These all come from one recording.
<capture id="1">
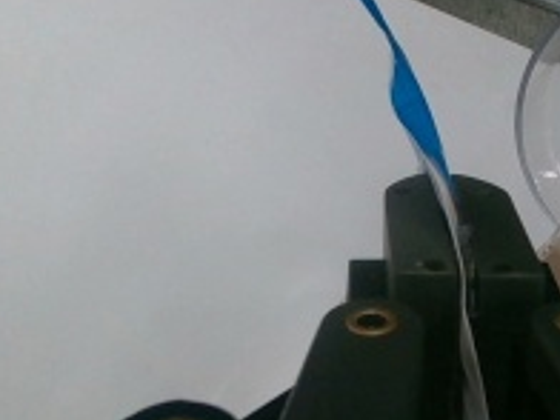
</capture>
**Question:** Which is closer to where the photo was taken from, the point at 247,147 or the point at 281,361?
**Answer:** Closer: the point at 281,361

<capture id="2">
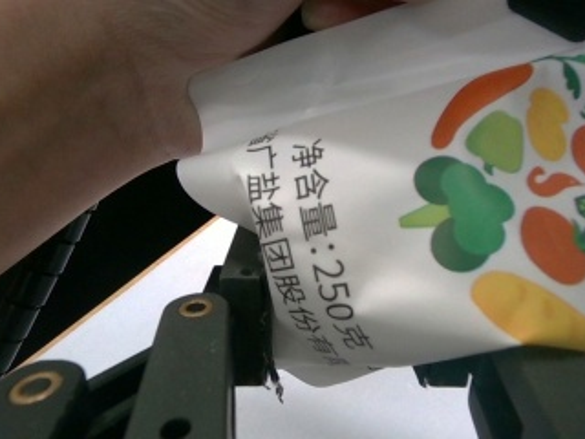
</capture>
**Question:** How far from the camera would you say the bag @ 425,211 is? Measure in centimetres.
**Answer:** Somewhere near 7.0 centimetres.

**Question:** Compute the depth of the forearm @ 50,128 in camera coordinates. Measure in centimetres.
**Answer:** 12.3 centimetres, roughly.

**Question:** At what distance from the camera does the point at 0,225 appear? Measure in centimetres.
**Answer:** The depth is 12.9 centimetres.

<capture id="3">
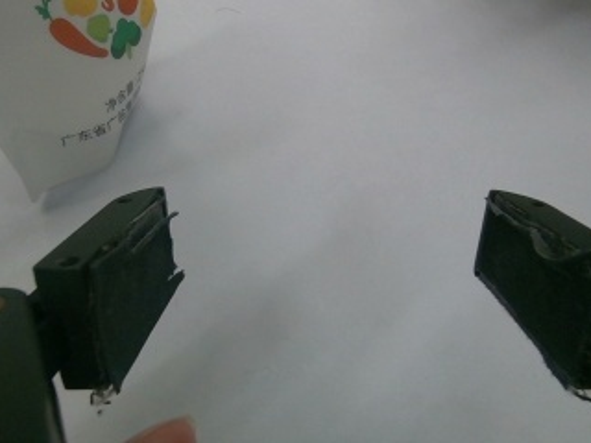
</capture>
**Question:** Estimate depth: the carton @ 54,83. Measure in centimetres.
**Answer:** About 13.3 centimetres from the camera.

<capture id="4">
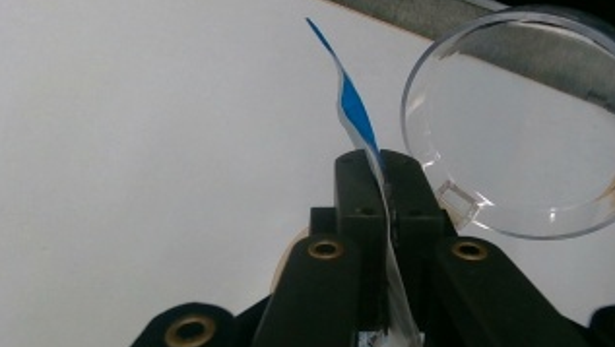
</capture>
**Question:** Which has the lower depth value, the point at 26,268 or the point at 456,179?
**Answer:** The point at 456,179 is nearer.

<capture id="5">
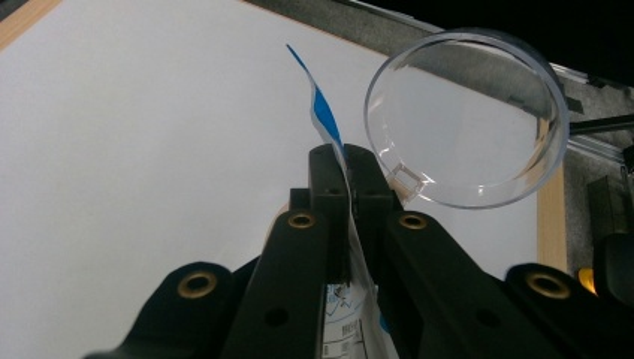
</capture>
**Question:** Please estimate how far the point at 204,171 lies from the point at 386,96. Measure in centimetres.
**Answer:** Approximately 17.8 centimetres.

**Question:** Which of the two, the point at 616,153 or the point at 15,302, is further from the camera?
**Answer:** That's the point at 616,153.

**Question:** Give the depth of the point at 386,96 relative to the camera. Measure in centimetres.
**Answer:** The depth is 14.2 centimetres.

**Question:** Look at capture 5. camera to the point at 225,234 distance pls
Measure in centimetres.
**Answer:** About 24.7 centimetres from the camera.

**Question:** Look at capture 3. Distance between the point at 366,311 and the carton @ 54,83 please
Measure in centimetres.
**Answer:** I get 13.6 centimetres.

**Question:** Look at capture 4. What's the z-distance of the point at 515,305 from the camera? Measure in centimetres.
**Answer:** Its depth is about 6.1 centimetres.

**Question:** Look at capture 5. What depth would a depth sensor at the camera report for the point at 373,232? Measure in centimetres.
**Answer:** It's about 8.9 centimetres away.

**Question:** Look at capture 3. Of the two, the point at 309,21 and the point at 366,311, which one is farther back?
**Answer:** The point at 309,21 is more distant.

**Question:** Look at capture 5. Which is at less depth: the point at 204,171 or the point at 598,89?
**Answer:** The point at 204,171, by the look of it.

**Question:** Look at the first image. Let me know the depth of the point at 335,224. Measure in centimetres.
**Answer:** The point at 335,224 sits about 28.8 centimetres away.

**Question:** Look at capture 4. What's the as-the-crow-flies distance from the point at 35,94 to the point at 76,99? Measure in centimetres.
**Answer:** About 2.5 centimetres.

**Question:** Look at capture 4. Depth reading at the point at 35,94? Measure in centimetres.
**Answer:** 29.6 centimetres from the camera.

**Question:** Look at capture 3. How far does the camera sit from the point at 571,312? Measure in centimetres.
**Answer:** I'd say 7.3 centimetres.

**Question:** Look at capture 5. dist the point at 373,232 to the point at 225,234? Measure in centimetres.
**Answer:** Approximately 18.1 centimetres.

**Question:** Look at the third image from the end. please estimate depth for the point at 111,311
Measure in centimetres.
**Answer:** Roughly 7.7 centimetres from the viewpoint.

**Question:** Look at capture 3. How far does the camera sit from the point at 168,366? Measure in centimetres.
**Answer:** 13.7 centimetres.

